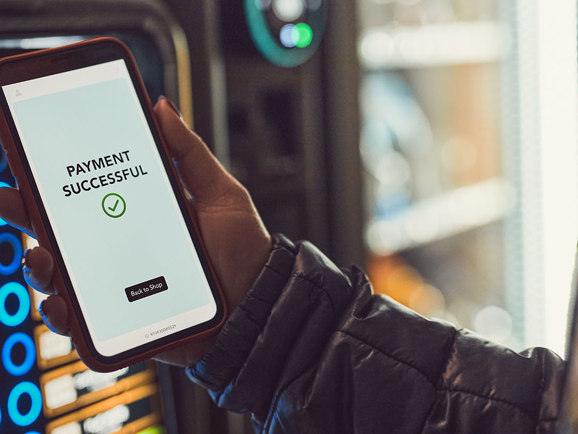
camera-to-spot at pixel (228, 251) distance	53 cm
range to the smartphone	50 cm
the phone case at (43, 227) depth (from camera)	48 cm
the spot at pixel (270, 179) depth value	66 cm
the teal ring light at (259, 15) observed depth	64 cm
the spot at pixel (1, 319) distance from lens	50 cm
